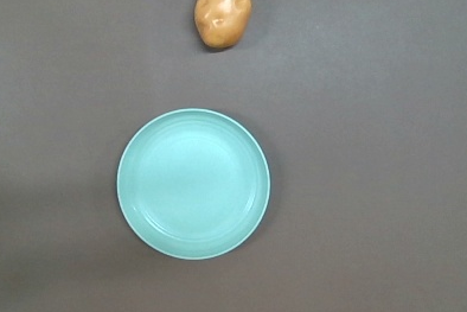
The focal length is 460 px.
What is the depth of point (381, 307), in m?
0.642
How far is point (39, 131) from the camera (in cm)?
60.7
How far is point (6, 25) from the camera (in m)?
0.588
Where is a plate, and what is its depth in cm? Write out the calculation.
Location: (193, 171)
Endpoints: (117, 183), (269, 183)
Size in the image = 269 − 117 = 152 px
Physical size ≈ 19.7 cm
Distance from the camera = focal length × physical size ÷ size in the image = 460 × 19.7 ÷ 152 = 59.6 cm
